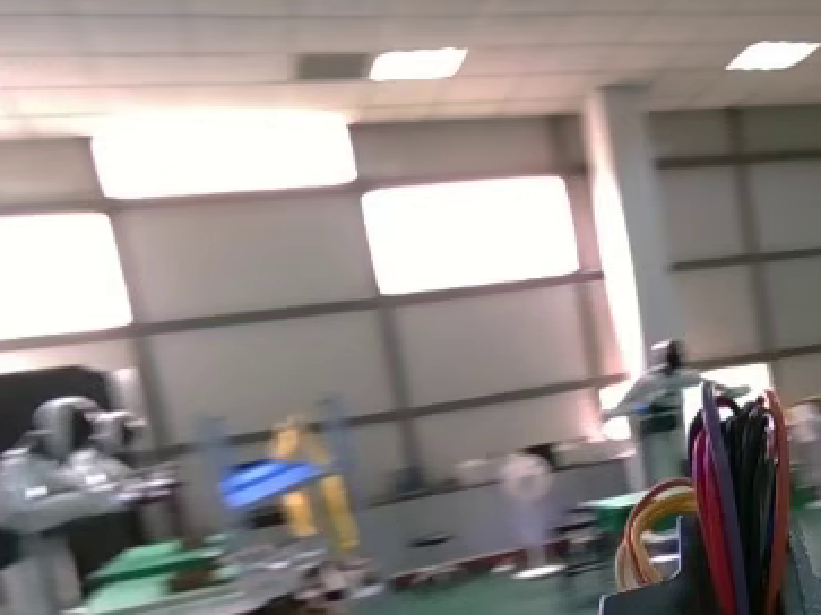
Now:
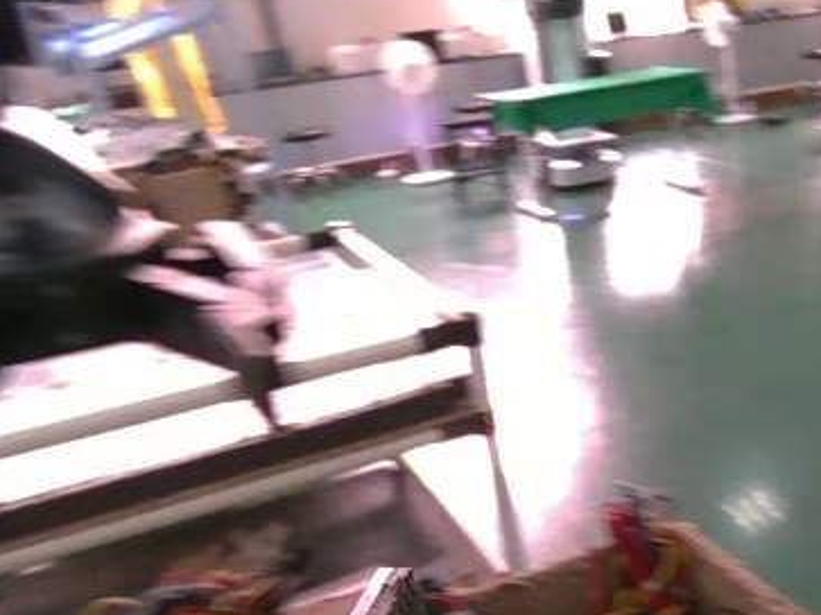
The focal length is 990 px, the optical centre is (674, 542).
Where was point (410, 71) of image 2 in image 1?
[525, 480]
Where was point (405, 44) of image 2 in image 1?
[524, 457]
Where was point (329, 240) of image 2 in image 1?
out of view
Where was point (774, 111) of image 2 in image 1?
out of view
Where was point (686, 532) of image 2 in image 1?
out of view
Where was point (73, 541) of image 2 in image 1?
out of view
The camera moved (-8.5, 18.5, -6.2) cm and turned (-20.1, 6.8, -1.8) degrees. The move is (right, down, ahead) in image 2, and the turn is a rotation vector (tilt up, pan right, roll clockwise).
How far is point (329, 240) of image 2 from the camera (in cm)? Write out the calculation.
Match in image 1: out of view, so can't triangulate
Depth ≈ 156.0 cm
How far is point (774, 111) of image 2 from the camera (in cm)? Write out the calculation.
Match in image 1: out of view, so can't triangulate
Depth ≈ 666.6 cm
